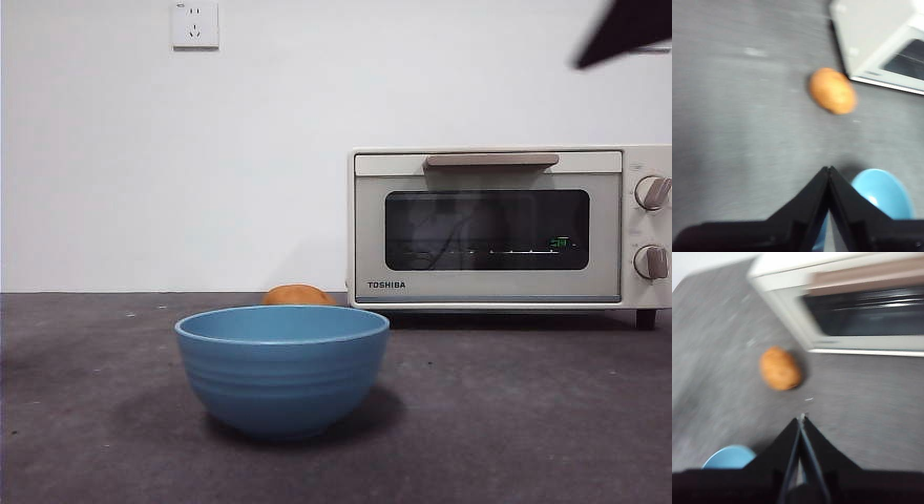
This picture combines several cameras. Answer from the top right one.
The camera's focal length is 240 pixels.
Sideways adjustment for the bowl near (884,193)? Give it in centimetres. Something like 9 centimeters to the right.
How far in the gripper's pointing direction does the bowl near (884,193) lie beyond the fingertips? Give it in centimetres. Approximately 23 centimeters.
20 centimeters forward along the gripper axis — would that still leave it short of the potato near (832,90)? Yes.
